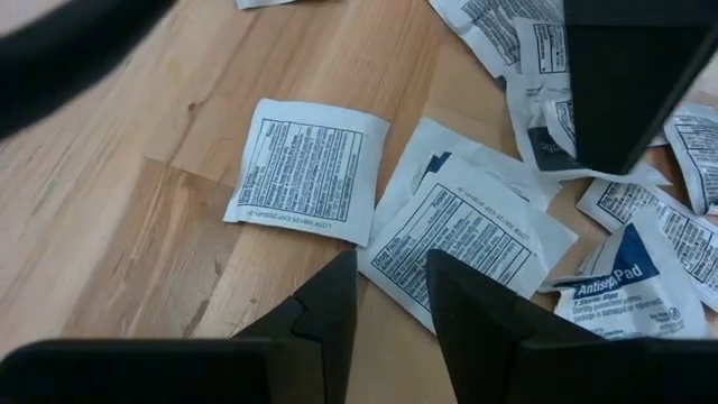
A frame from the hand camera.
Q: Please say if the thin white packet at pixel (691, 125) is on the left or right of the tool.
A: right
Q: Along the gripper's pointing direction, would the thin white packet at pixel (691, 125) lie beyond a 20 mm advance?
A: yes
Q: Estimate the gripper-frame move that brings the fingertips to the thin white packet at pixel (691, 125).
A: right by 125 mm, then up by 36 mm, then forward by 54 mm
